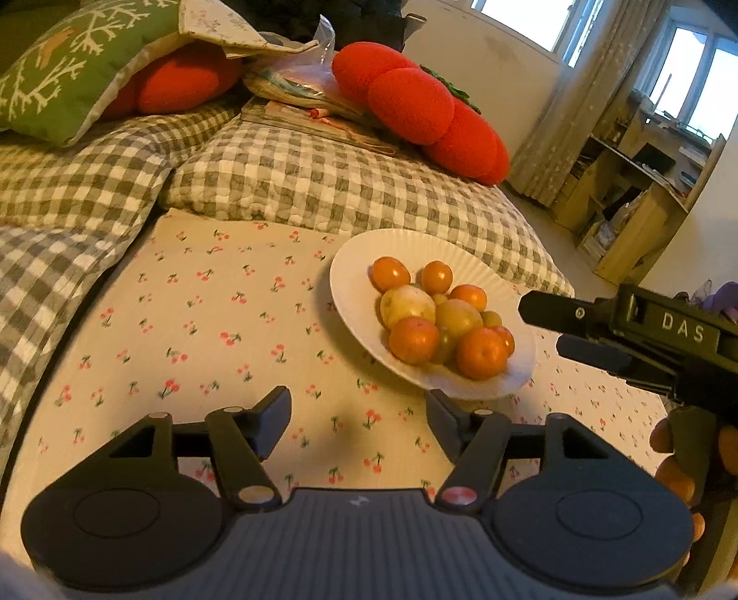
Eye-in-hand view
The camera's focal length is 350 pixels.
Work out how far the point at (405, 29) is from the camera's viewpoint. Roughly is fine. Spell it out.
Eighty-three centimetres
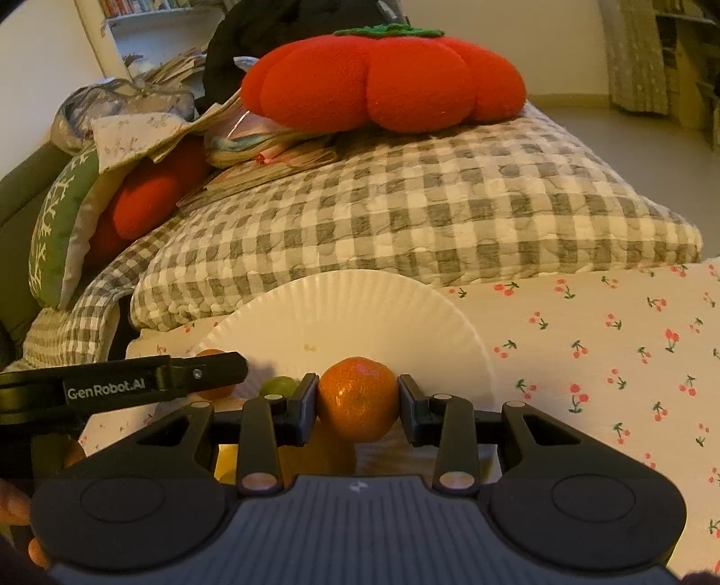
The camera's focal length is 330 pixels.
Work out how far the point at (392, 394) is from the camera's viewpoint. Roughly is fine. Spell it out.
Thirteen centimetres
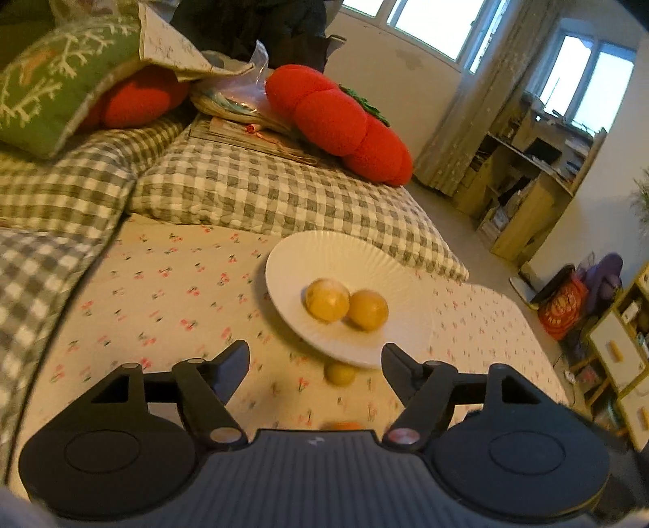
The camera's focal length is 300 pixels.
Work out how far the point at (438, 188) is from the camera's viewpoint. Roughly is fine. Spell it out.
Two hundred twenty-six centimetres
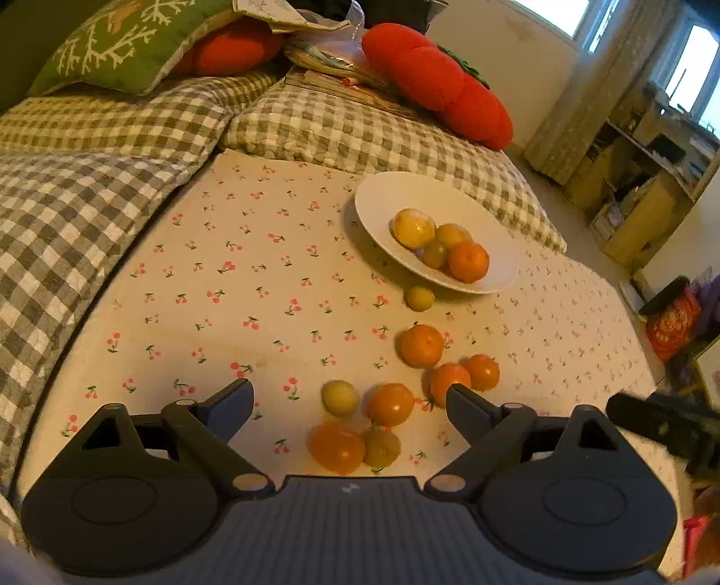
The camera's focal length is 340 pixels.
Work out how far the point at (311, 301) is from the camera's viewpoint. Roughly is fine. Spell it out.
Thirty-one centimetres
